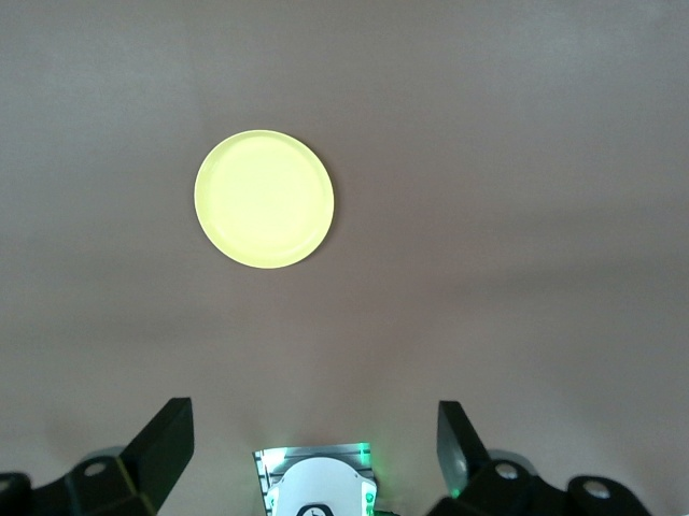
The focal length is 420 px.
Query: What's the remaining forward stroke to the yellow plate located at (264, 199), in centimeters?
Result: ~41.8 cm
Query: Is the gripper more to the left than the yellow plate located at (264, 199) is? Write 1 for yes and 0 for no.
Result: 0
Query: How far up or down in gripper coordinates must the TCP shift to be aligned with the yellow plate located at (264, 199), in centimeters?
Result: up: 9.4 cm
